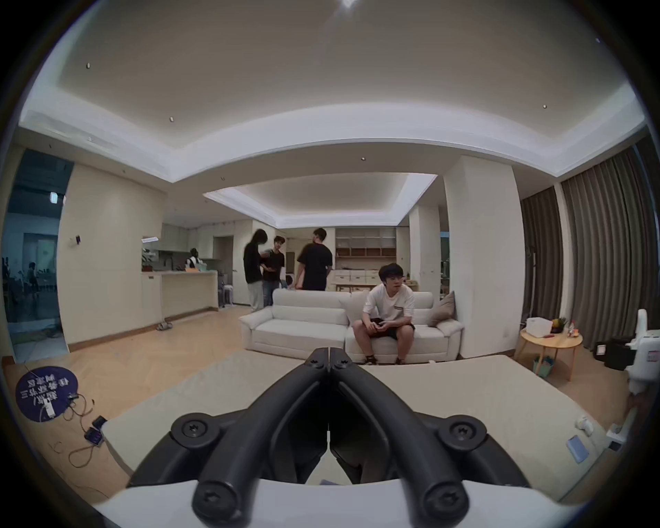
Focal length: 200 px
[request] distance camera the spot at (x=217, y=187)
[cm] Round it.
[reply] Estimated at 272cm.
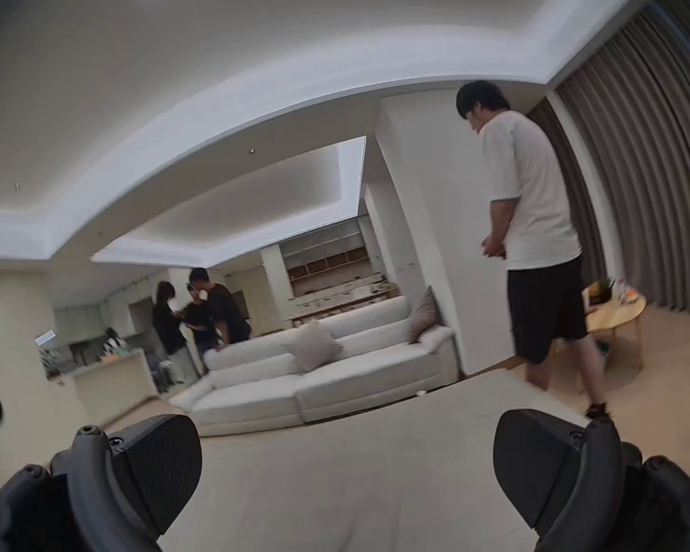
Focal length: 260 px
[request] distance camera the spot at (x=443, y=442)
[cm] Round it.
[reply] Estimated at 70cm.
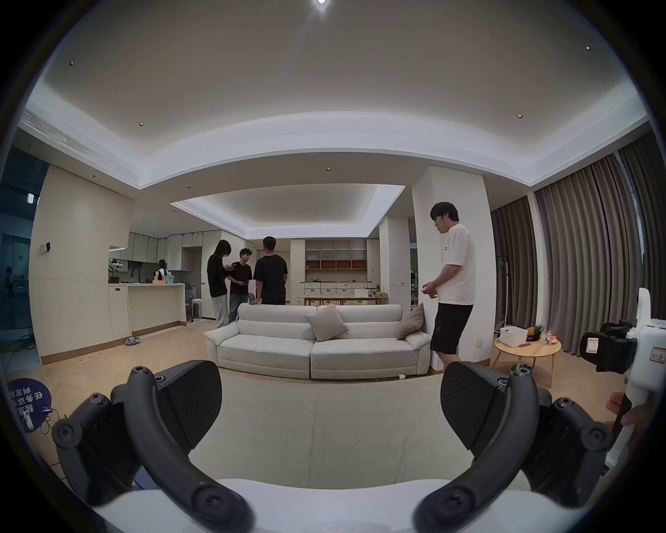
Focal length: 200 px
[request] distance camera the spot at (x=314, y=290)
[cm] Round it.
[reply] Estimated at 601cm.
